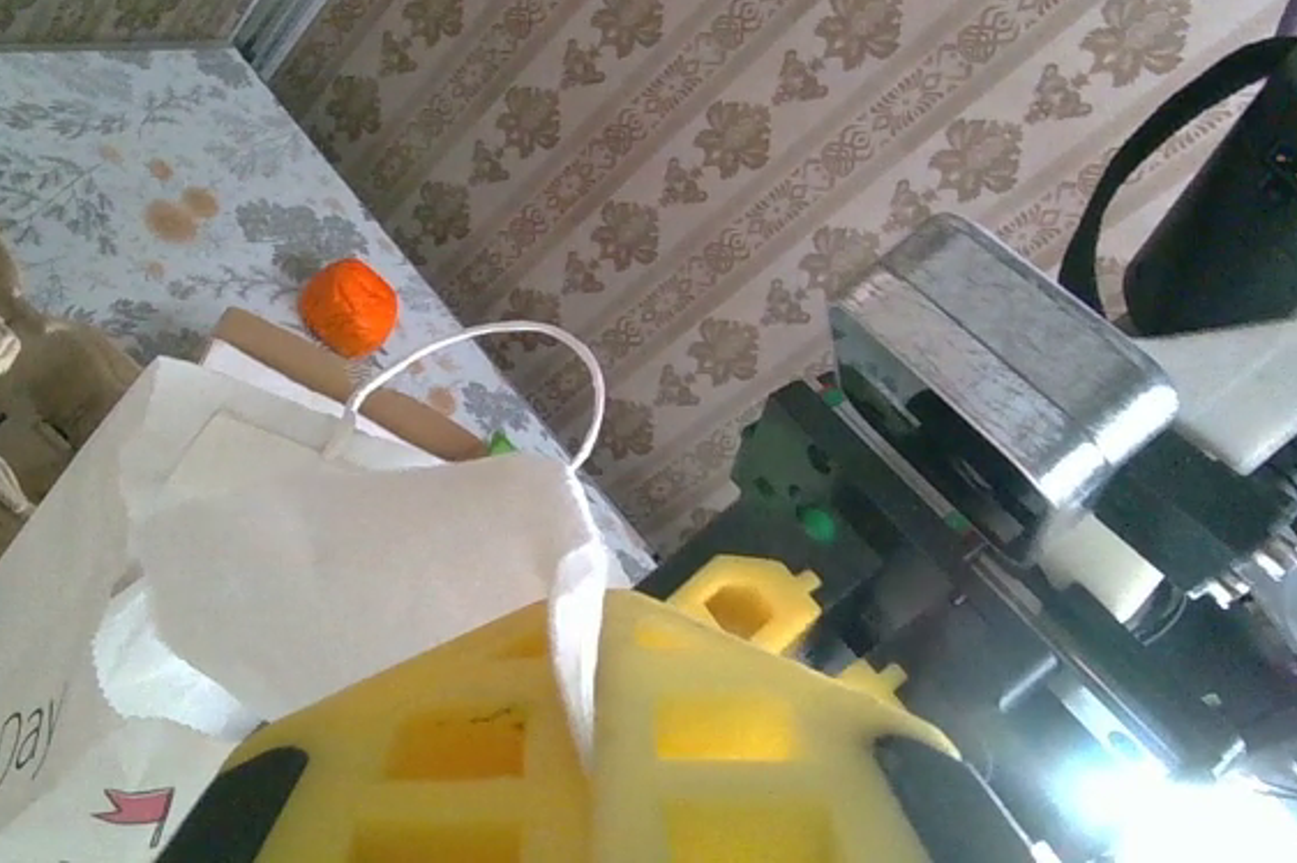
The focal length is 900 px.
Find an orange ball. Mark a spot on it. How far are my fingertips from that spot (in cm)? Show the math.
Where the fingertips would meet: pixel (590, 639), depth ≈ 9.4 cm
Orange ball: pixel (347, 303), depth ≈ 68.4 cm
Ahead = object depth - fingertip depth = 68.4 - 9.4 = 59.0 cm
Right of the fingertips ≈ -17.4 cm
Down from the fingertips ≈ -4.0 cm
Distance = √(ahead² + right² + down²) = √(59.0² + (-17.4)² + (-4.0)²) = 61.6 cm
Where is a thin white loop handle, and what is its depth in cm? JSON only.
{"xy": [347, 425], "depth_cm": 29.7}
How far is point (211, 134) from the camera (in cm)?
76.4
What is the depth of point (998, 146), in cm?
70.1
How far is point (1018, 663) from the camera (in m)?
0.15
